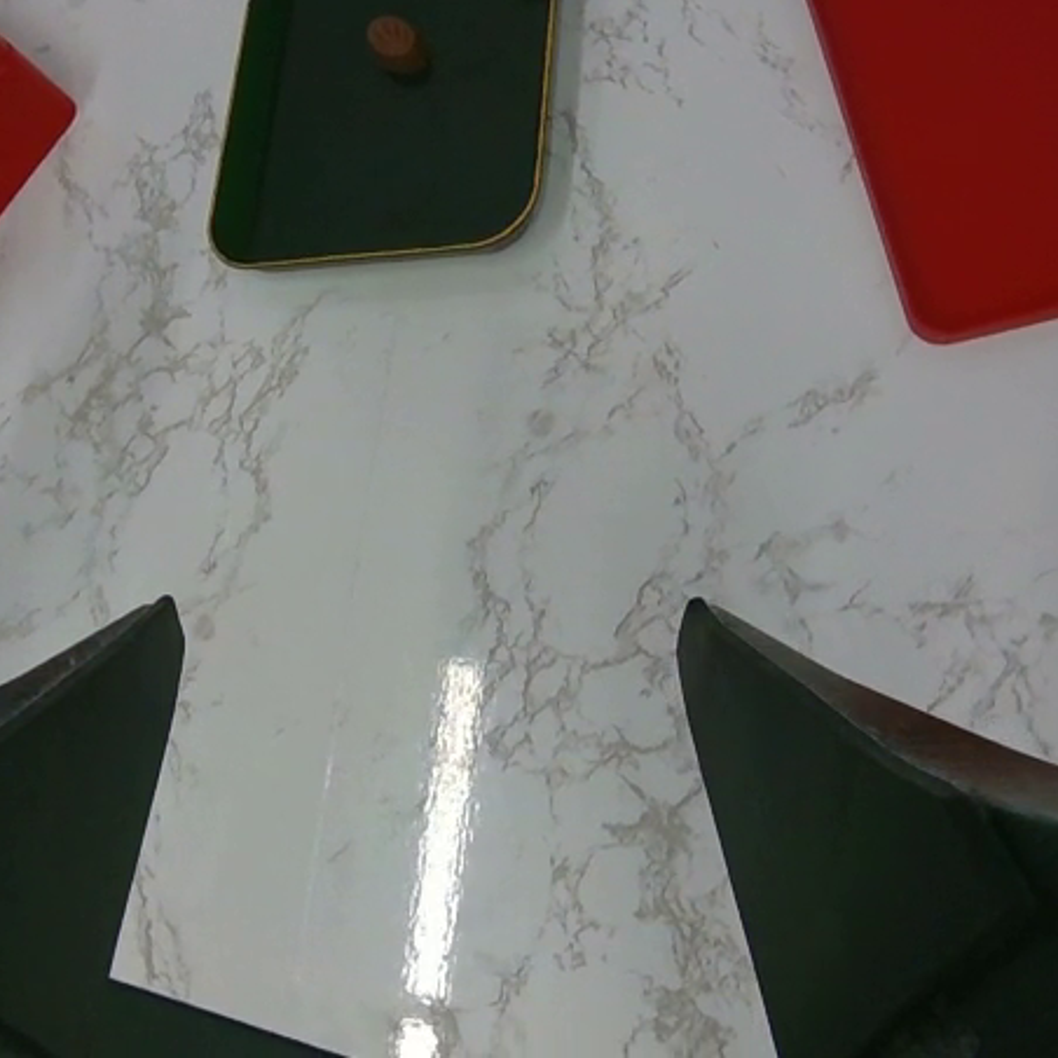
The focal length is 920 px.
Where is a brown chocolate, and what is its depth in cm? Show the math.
Location: (392, 43)
Endpoints: (381, 14), (412, 75)
Apparent span = sqrt((412 - 381)**2 + (75 - 14)**2) = 68 px
Actual span ~ 3.5 cm
Distance = focal length * actual span / apparent span = 920 * 3.5 / 68 = 47.4 cm
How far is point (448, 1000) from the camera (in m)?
0.37
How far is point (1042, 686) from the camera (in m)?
0.33
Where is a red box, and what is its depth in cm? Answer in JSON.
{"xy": [8, 134], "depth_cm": 55.3}
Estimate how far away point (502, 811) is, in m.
0.38
